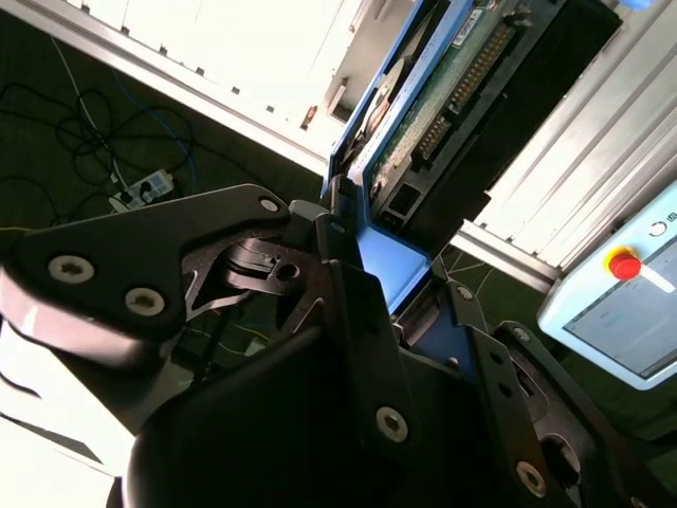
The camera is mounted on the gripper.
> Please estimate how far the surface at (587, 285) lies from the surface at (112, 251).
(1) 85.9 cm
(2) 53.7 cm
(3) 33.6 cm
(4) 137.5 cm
(2)
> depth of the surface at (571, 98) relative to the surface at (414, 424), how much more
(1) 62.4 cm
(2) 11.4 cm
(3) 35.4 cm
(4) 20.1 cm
(3)
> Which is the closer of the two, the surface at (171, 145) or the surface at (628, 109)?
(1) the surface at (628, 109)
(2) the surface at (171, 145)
(1)
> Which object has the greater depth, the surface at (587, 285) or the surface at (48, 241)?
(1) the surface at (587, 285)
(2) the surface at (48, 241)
(1)
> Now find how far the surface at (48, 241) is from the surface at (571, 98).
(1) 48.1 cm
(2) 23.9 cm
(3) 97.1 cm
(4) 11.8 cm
(1)
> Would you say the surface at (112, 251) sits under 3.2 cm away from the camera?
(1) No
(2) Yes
(1)
